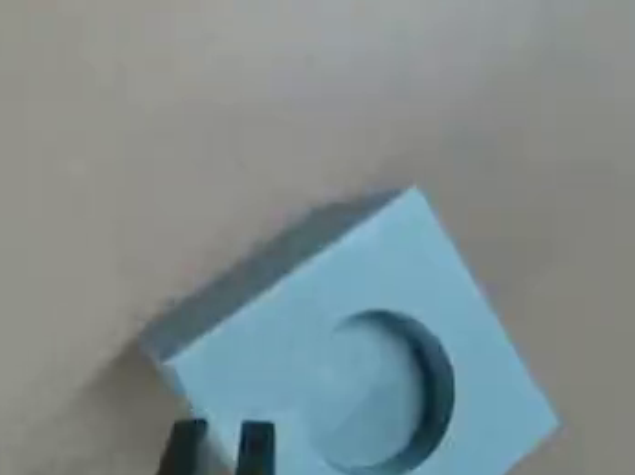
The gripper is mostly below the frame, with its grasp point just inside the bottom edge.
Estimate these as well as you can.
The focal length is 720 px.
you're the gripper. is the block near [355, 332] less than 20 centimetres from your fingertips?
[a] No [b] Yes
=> [b]
